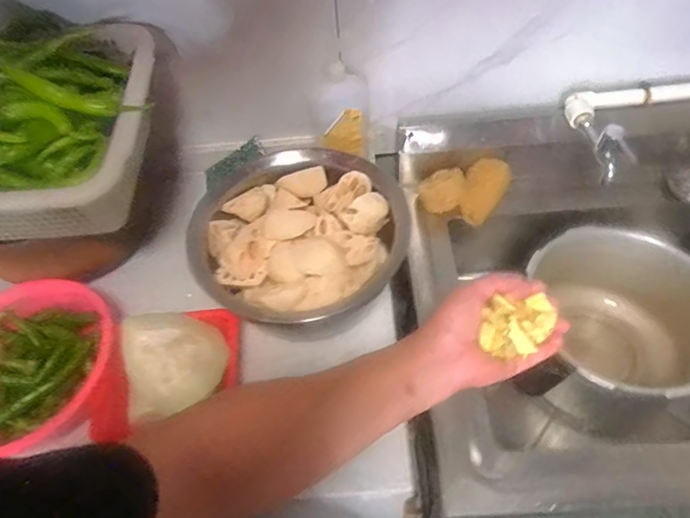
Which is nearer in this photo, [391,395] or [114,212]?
[391,395]

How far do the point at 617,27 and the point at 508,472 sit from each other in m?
0.750

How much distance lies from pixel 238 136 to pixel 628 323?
0.879 meters

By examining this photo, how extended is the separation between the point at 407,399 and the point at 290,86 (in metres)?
0.854

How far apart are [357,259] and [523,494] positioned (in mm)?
355

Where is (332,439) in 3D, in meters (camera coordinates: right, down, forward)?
(-0.010, 0.149, 0.406)

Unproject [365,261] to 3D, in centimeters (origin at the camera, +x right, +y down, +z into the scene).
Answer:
(2.7, 0.4, 65.6)

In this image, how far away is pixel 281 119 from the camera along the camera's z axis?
3.749ft

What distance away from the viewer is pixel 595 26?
84.2 cm

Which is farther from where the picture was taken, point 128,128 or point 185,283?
point 185,283

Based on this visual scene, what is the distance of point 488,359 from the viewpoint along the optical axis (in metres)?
0.450

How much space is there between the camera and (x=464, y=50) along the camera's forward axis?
2.741ft

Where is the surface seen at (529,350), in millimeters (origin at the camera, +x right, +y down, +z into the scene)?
(183, 90, 488)

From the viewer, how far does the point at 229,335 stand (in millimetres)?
639

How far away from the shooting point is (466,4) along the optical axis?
0.796 metres

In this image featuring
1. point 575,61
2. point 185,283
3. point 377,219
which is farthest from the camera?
point 575,61

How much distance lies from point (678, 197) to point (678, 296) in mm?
195

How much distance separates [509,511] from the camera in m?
0.598

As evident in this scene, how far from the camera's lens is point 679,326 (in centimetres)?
84.0

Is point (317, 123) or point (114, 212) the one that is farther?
point (317, 123)

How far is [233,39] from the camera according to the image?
924 millimetres

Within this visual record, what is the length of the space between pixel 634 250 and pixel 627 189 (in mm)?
142

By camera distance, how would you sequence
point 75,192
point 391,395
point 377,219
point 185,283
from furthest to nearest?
1. point 185,283
2. point 377,219
3. point 75,192
4. point 391,395
